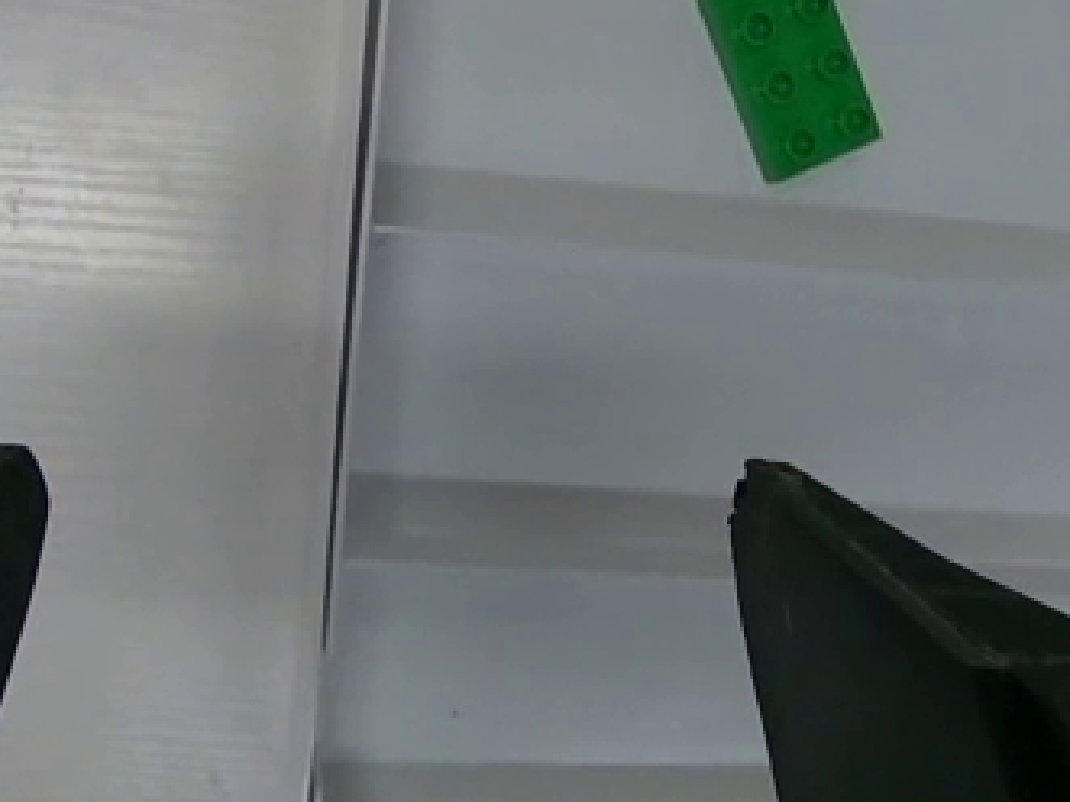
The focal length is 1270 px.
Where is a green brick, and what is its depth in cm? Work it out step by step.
Location: (767, 4)
Opposite edges: (726, 70), (841, 27)
Apparent span = √((841 − 726)² + (70 − 27)²) = 123 px
Physical span ≈ 3.4 cm
Distance = focal length × physical span ÷ apparent span = 1270 × 3.4 ÷ 123 = 35.1 cm
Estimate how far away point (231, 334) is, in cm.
32.9
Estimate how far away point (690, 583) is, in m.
0.35
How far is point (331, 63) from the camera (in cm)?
32.6
